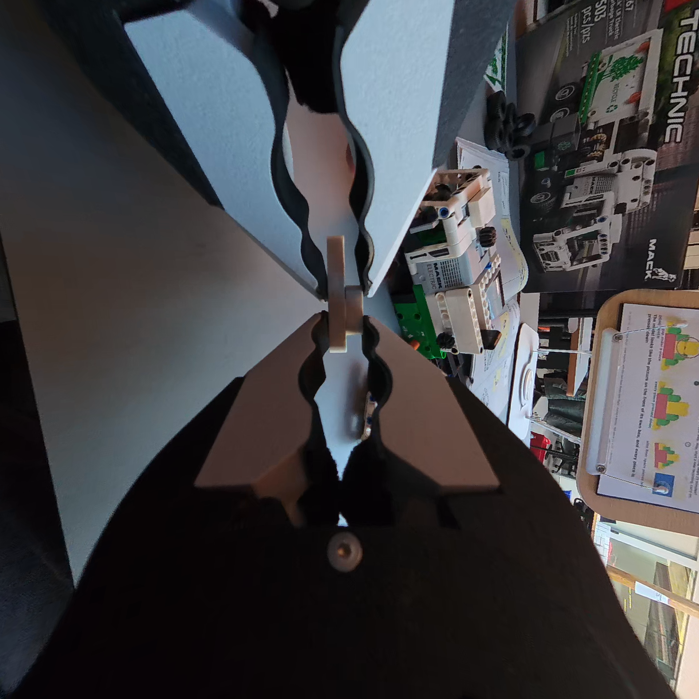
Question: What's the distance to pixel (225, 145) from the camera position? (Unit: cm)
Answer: The camera is 7.7 cm from pixel (225, 145).

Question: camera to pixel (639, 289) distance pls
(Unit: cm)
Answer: Depth: 42.8 cm.

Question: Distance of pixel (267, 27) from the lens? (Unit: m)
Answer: Around 0.075 m.

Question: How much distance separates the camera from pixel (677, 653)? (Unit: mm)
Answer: The depth is 4416 mm.

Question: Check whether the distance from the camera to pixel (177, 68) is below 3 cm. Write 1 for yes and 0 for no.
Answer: 0

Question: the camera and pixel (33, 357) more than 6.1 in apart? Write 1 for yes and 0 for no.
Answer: 0

